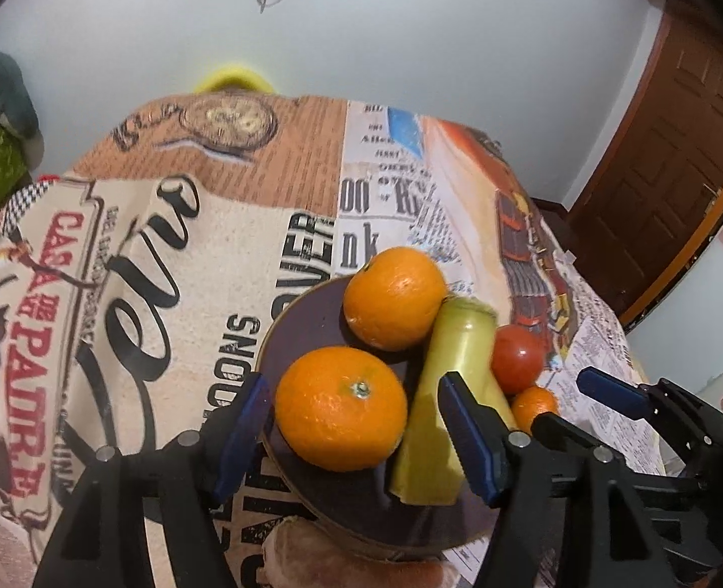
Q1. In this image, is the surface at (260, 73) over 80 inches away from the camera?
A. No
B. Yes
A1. A

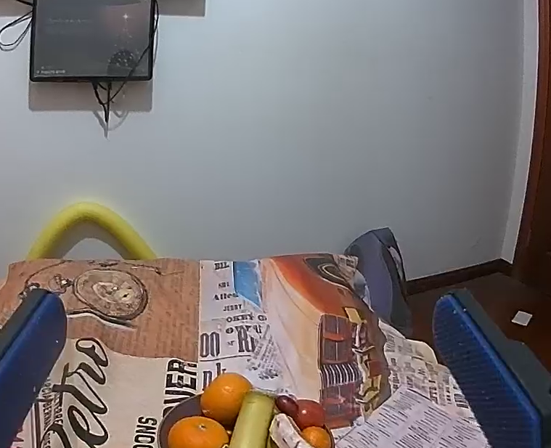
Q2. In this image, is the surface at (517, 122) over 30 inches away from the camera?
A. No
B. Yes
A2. B

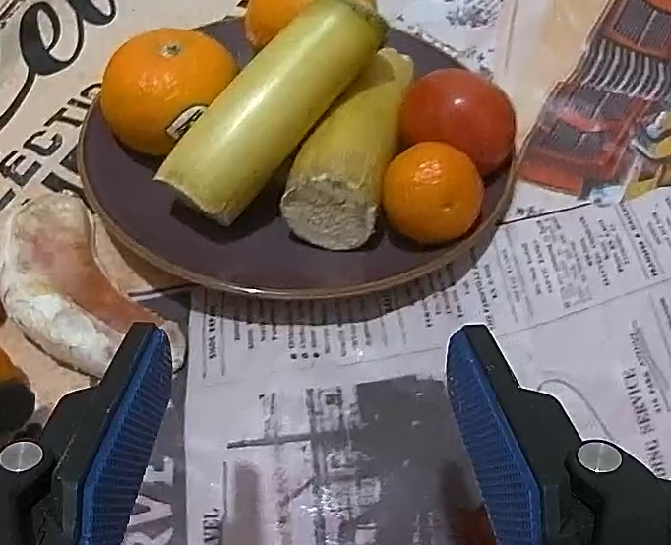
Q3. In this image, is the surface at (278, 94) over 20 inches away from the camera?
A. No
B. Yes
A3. A

